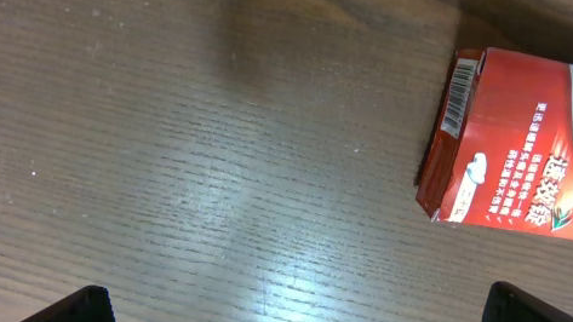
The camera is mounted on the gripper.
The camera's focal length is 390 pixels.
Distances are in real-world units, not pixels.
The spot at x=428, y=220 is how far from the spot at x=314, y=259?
Estimated: 61 mm.
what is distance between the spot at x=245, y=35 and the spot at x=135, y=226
Around 111 mm.
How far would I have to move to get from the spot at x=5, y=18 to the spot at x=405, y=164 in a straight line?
Approximately 193 mm.
